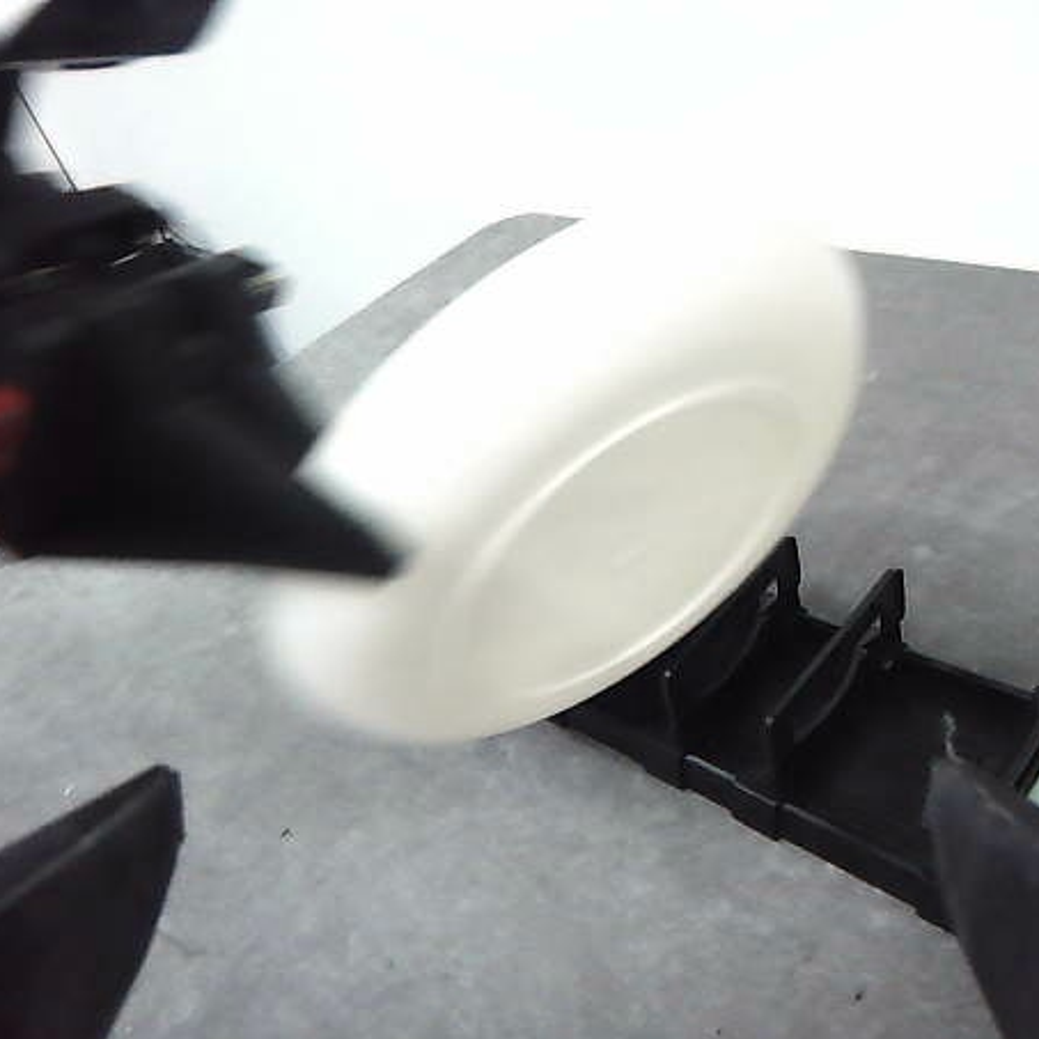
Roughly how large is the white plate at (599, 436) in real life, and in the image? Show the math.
Real span ≈ 18.2 cm
Edge pixels: (305, 696), (821, 247)
Span in pixels = √((821 - 305)² + (696 - 247)²) = 684 px
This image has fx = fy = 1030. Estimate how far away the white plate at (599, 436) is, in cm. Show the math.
Distance = focal length × real span / span in pixels = 1030 × 18.2 / 684 = 27.4 cm
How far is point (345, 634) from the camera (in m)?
0.259
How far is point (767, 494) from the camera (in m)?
0.321
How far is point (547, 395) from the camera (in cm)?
24.3
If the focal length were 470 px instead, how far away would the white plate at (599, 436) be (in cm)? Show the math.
Distance = focal length × real span / span in pixels = 470 × 18.2 / 684 = 12.5 cm
